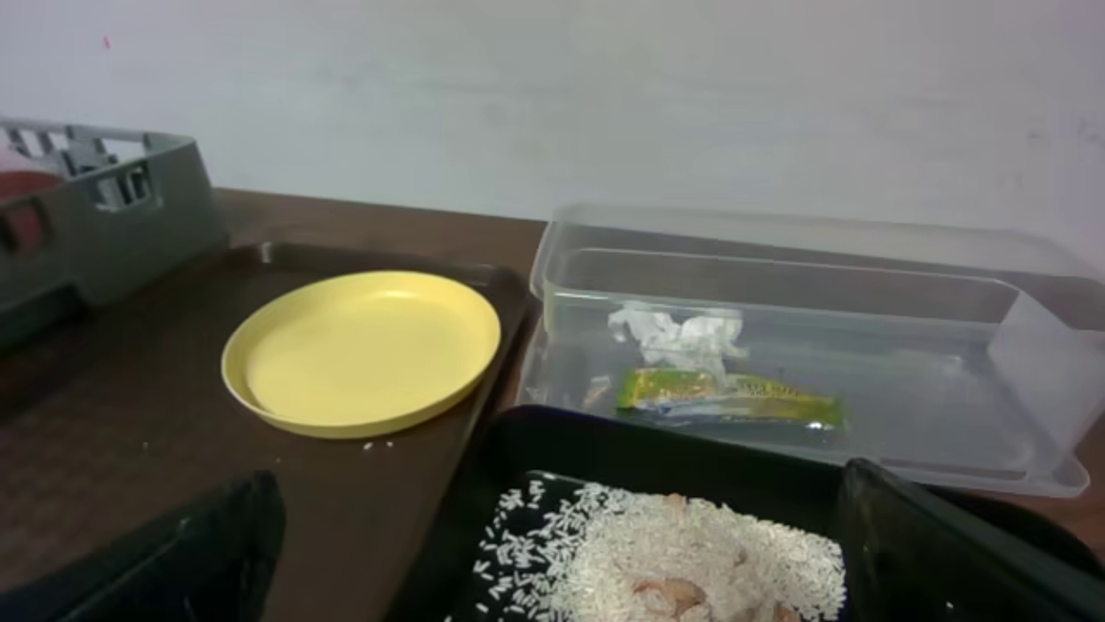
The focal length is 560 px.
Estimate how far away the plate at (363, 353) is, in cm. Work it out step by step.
True size: about 18.0 cm
Edge pixels: (223, 378), (499, 332)
Size in pixels = sqrt((499 - 223)^2 + (378 - 332)^2) = 280 px
Depth = focal length * true size / size in pixels = 560 * 18.0 / 280 = 36.0 cm
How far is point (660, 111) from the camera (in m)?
0.53
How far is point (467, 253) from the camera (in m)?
0.55
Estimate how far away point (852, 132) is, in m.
0.51
